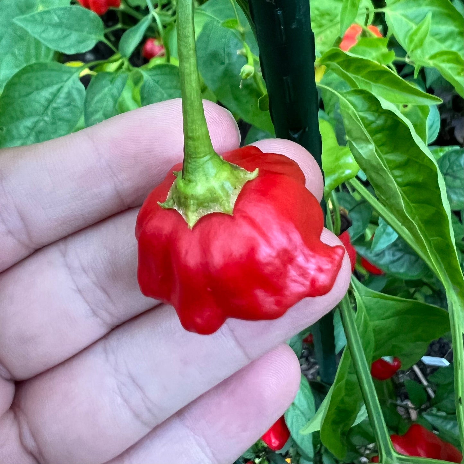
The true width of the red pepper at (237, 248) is 4 centimeters.
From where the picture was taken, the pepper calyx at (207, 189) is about 15 centimeters away.
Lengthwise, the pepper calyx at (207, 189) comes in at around 2 centimeters.
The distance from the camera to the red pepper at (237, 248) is 15 centimeters.
